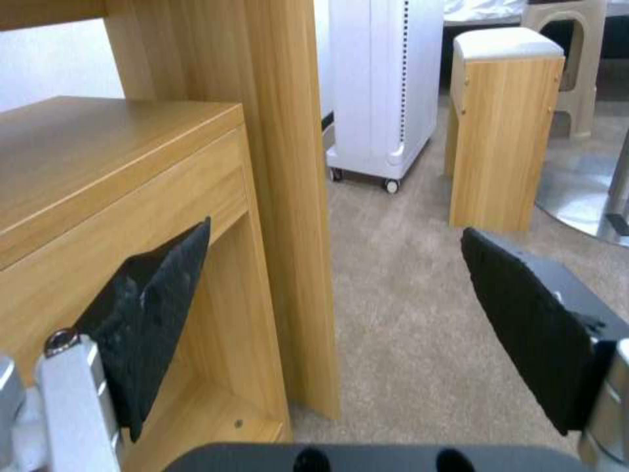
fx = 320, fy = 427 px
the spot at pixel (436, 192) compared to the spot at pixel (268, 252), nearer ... spot at pixel (268, 252)
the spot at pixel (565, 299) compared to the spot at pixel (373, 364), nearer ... spot at pixel (565, 299)
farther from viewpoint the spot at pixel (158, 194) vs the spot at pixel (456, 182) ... spot at pixel (456, 182)
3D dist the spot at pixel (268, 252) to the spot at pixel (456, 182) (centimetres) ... 74.6
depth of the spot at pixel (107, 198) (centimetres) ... 24.0
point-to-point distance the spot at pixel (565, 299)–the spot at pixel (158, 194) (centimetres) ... 28.1
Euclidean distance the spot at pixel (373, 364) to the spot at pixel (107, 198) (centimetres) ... 65.9
